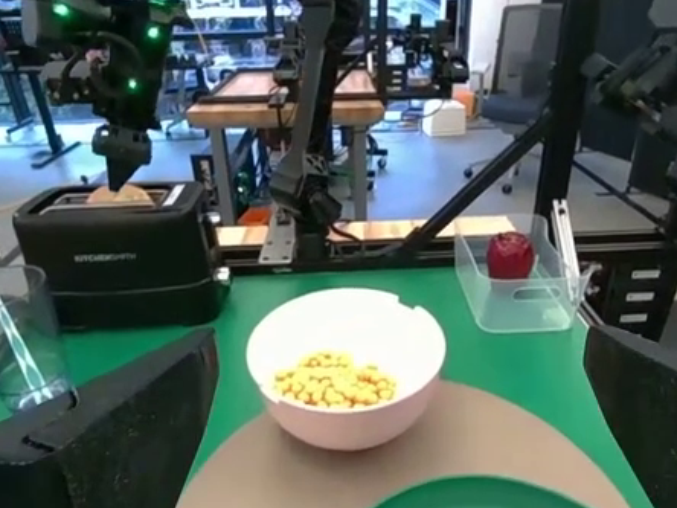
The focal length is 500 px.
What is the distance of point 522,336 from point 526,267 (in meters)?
0.098

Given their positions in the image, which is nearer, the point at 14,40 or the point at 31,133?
the point at 14,40

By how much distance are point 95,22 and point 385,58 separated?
6.227 feet

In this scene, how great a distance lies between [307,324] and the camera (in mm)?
531

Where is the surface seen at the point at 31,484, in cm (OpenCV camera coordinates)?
(-3.4, 2.6, 5.6)

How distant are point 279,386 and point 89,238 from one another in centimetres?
30.3

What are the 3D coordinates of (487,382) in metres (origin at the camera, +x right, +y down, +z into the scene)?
(0.165, 0.142, 0.539)

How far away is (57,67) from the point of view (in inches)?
20.23

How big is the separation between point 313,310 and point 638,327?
62.2 centimetres

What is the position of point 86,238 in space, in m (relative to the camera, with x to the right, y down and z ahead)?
(-0.299, -0.018, 0.596)

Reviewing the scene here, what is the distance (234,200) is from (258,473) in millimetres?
1969

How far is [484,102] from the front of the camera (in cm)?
374.1

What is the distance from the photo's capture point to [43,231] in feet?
1.946

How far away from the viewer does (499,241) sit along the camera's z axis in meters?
0.661

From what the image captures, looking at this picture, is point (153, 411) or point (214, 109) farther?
point (214, 109)

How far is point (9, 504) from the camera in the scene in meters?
0.053

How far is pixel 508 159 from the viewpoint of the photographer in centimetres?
70.2

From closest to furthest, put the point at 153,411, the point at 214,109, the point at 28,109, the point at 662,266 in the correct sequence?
the point at 153,411 → the point at 662,266 → the point at 214,109 → the point at 28,109

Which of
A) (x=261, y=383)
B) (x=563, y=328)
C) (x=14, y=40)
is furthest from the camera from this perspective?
(x=14, y=40)

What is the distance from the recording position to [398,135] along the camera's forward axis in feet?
16.013

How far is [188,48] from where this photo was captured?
13.690ft

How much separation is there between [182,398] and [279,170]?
64.7 centimetres

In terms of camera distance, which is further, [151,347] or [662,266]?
[662,266]
